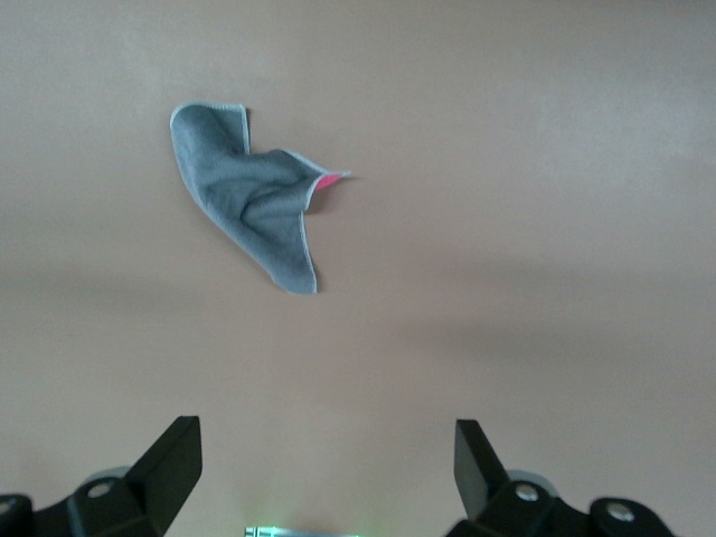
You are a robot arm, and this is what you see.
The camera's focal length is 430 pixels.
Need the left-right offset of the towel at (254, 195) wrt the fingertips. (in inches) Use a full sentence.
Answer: Laterally, the towel at (254, 195) lies away from the gripper tips by 4.5 inches left.
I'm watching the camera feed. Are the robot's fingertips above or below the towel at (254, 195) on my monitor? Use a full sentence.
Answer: The robot's fingertips appear below the towel at (254, 195) in the photo.
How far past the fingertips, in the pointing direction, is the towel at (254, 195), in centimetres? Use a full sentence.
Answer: Looking down the gripper's axis, the fingertips are behind the towel at (254, 195) by 37.2 centimetres.
